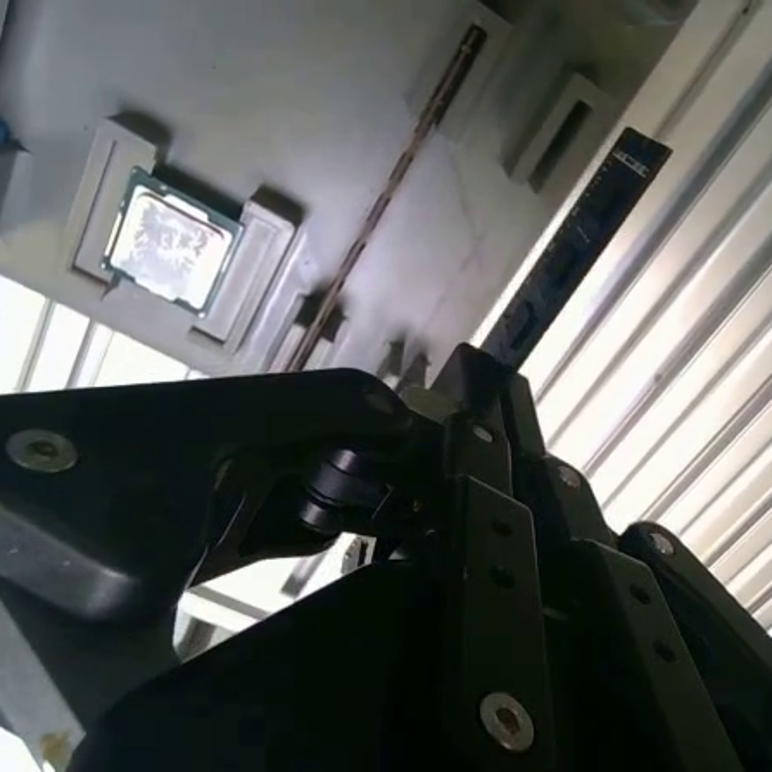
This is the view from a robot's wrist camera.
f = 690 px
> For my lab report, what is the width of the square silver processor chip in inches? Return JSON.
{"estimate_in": 1.4}
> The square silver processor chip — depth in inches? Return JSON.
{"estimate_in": 8.7}
